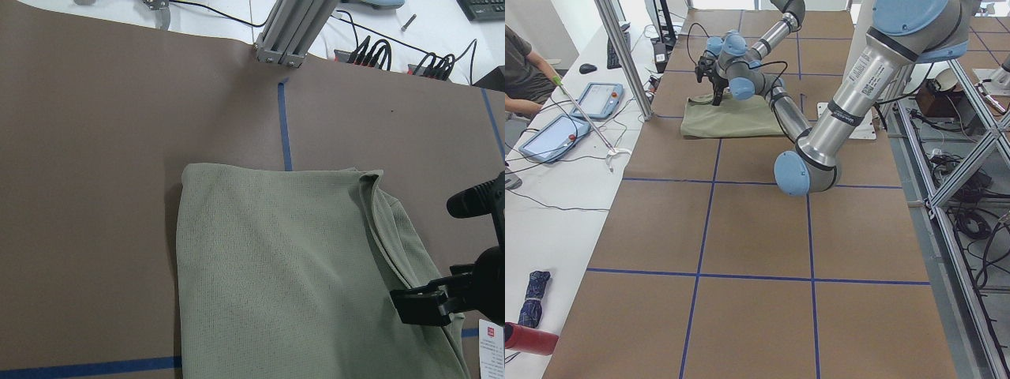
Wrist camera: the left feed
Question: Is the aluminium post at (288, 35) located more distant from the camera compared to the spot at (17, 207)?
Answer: Yes.

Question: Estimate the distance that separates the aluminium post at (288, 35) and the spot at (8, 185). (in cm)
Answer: 36.5 centimeters.

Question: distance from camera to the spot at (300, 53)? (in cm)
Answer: 50.8 centimeters.

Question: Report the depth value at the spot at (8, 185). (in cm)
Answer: 35.9 centimeters.

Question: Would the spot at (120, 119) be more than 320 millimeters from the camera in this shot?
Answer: Yes.

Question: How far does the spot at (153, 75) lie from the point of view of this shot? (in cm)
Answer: 45.8 centimeters.

